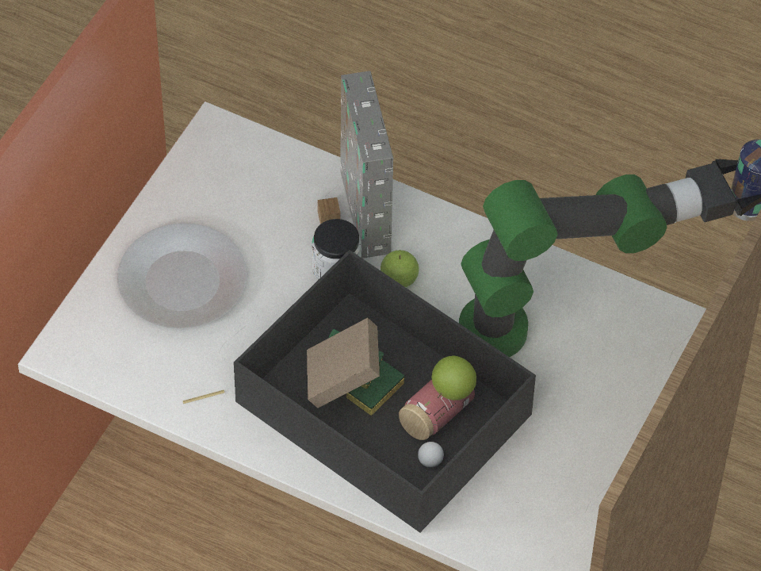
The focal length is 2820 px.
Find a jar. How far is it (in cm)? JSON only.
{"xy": [333, 244], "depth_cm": 482.5}
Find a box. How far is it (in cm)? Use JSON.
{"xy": [366, 163], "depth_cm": 471.0}
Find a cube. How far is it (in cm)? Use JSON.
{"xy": [328, 209], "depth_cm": 494.5}
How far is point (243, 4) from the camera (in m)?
6.30
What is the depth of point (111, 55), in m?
4.91
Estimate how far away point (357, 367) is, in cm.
458.7
